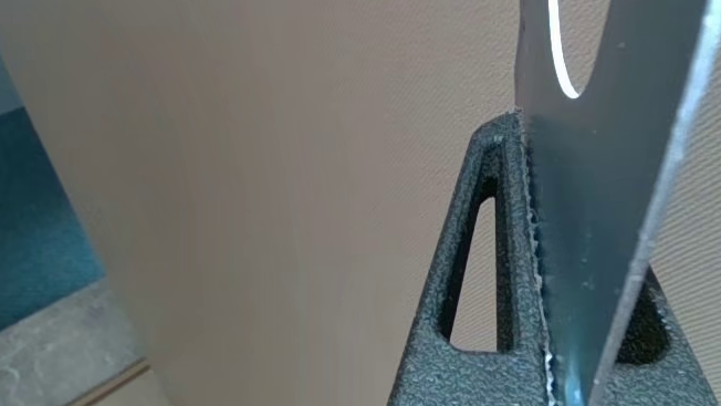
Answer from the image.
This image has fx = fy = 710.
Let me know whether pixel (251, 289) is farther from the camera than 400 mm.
yes
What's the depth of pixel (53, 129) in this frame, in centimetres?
Depth: 80.0 cm.
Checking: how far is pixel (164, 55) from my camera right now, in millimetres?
About 407 mm.
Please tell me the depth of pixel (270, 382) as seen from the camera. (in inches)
The depth is 23.5 in.
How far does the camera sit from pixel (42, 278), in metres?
Roughly 1.355 m from the viewpoint.
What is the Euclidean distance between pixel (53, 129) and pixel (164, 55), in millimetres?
Close to 448 mm.
